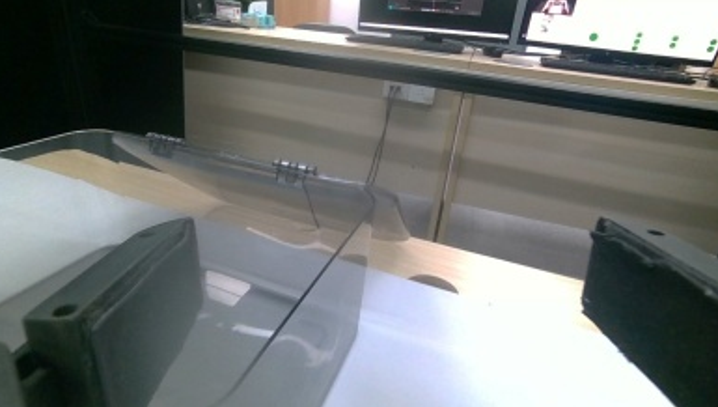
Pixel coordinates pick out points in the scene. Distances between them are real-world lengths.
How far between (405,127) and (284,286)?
45.66 inches

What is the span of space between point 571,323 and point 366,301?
150 mm

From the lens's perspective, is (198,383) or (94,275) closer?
(94,275)

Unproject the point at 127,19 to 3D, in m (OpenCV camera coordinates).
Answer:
(-0.688, -0.547, 1.193)

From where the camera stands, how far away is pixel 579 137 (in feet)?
4.108

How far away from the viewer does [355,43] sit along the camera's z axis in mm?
1443

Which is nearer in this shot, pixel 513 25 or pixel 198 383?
pixel 198 383

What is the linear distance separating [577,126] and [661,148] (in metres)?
0.237

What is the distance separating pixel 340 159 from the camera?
1.526 metres

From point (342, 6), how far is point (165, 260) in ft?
14.563

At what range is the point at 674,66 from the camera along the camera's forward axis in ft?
4.350

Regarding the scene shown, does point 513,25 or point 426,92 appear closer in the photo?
point 426,92

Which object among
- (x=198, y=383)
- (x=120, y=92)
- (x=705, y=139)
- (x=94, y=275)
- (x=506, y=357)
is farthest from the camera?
(x=120, y=92)

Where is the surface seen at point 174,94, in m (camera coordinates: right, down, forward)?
(-0.567, -0.335, 1.236)

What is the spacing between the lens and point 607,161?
1.253 meters

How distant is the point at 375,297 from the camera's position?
0.992 feet

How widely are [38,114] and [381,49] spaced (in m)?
1.130

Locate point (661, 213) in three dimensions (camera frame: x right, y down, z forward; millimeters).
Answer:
(941, 32, 1259)

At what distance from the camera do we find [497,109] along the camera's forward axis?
1301 mm

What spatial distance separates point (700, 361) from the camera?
64 mm

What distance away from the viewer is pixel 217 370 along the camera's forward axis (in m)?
0.232

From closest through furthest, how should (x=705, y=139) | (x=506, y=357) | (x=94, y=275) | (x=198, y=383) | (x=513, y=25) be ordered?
(x=94, y=275) → (x=198, y=383) → (x=506, y=357) → (x=705, y=139) → (x=513, y=25)

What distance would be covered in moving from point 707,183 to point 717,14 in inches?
20.77
